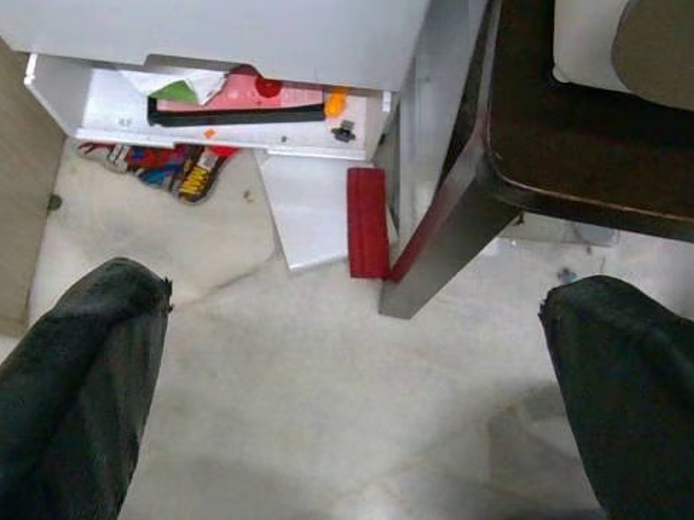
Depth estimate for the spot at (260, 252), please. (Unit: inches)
28.7 in, roughly.
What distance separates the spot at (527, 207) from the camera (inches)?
Depth: 13.2 in.
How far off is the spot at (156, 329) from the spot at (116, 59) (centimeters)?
Around 57.0 cm.
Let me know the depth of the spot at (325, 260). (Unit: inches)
It's roughly 28.0 in from the lens.
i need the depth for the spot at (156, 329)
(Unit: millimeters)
The camera is 95 mm from the spot at (156, 329).
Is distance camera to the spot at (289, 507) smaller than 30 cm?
nope
